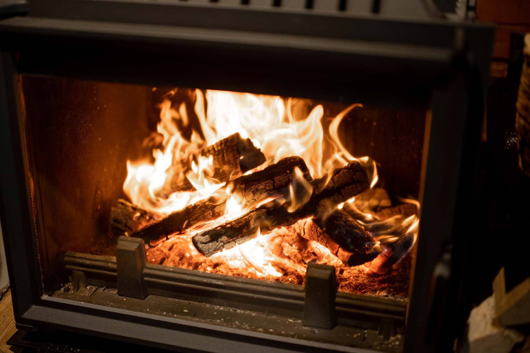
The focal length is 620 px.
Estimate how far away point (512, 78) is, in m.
0.77
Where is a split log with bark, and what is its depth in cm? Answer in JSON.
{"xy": [217, 205], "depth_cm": 81.7}
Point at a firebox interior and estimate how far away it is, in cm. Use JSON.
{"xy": [120, 132], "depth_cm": 92.6}
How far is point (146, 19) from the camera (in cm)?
63.3
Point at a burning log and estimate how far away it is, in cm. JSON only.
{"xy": [281, 209], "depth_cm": 79.7}
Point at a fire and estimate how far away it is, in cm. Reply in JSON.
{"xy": [274, 142], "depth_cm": 90.8}
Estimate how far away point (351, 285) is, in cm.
80.3
